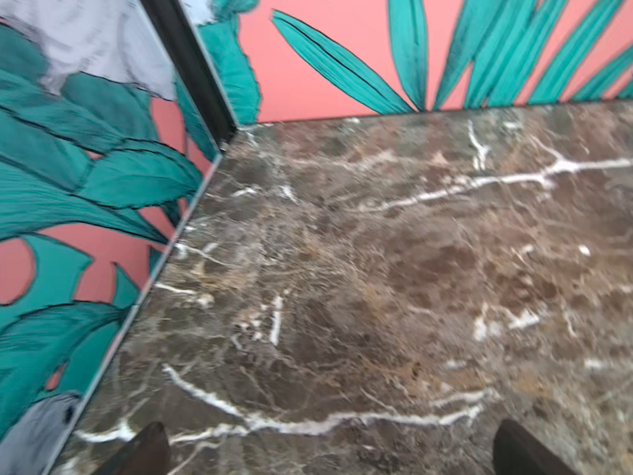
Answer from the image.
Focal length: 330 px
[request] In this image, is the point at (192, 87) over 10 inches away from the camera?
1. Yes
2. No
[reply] 1
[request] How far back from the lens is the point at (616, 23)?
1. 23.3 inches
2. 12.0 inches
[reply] 2
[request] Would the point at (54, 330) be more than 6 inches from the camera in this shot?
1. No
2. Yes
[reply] 2
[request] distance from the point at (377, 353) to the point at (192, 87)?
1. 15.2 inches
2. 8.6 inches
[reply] 1
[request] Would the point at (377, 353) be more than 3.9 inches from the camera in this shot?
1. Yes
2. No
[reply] 1
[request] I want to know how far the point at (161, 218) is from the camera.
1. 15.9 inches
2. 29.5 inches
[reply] 1
